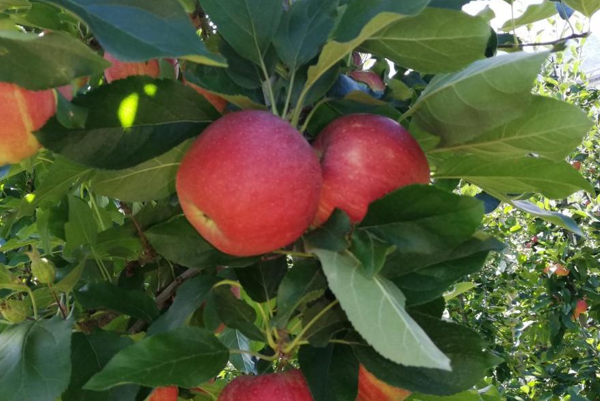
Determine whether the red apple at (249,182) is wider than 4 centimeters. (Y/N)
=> Y.
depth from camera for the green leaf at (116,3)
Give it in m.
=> Approximately 0.419 meters.
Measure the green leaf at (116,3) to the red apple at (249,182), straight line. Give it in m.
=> Approximately 0.114 meters.
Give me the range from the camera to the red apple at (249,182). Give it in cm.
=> Approximately 47.7 centimeters.
